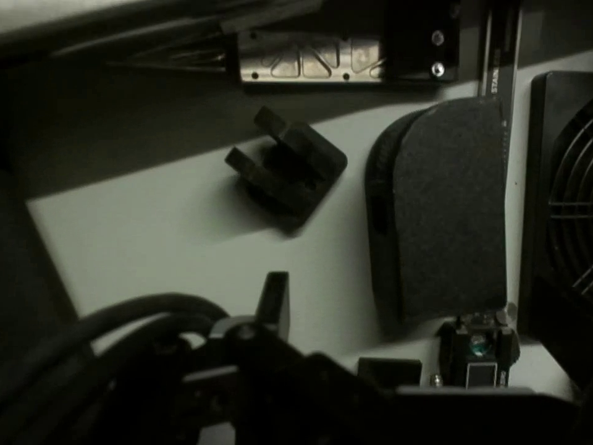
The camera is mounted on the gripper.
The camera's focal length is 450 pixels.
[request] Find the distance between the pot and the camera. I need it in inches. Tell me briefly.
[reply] No pot in view, so I can't say.
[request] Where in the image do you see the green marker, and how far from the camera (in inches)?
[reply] This image doesn't seem to have a green marker in it.
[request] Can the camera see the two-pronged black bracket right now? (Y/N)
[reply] Y.
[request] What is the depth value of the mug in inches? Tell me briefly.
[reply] I can't see the mug here.
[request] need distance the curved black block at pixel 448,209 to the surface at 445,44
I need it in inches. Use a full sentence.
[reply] The distance of the curved black block at pixel 448,209 from the surface at 445,44 is about 2.9 inches.
